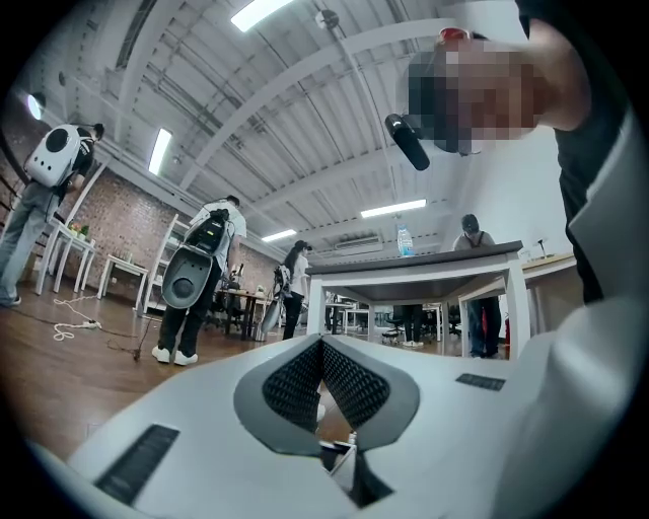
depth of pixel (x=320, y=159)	240 centimeters.
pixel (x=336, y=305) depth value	256 centimeters.
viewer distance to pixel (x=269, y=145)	213 centimeters.
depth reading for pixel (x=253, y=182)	291 centimeters.
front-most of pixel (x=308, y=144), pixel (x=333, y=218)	Pixel (x=308, y=144).
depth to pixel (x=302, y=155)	232 centimeters.
